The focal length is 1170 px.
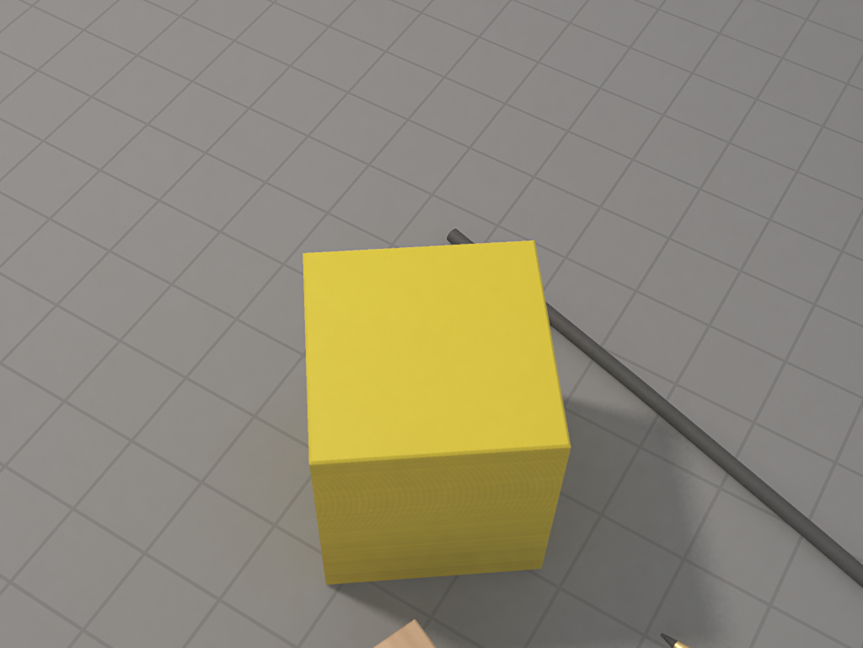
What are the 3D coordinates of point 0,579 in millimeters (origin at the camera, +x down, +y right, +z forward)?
(65, -111, 301)

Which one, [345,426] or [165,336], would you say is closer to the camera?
[345,426]

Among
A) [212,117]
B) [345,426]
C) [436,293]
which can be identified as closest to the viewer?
[345,426]

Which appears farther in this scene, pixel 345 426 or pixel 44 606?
pixel 44 606

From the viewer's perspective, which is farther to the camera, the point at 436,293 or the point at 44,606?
the point at 44,606

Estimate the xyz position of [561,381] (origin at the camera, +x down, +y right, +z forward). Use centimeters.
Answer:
(1.7, 3.8, 33.8)

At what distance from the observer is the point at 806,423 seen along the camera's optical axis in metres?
0.33

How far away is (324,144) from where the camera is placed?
1.277 ft

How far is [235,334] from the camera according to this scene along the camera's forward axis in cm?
34.5

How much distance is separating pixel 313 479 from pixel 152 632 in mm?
74

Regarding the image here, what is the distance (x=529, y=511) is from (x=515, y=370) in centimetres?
3.7

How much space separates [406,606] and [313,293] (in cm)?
8.6

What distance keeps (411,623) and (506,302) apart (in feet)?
0.25

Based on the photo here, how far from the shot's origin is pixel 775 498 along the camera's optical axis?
0.31 meters

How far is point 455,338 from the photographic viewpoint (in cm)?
26.6

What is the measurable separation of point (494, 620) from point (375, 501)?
0.06 m

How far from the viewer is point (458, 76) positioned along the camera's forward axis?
0.41 meters

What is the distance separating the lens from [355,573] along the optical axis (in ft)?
0.97

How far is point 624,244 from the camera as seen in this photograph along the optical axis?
1.206 feet

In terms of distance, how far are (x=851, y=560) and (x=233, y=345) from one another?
0.591 feet

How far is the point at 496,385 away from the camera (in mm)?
259

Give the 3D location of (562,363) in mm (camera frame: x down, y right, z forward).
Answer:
(11, 38, 342)

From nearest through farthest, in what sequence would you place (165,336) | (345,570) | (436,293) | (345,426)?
(345,426) < (436,293) < (345,570) < (165,336)
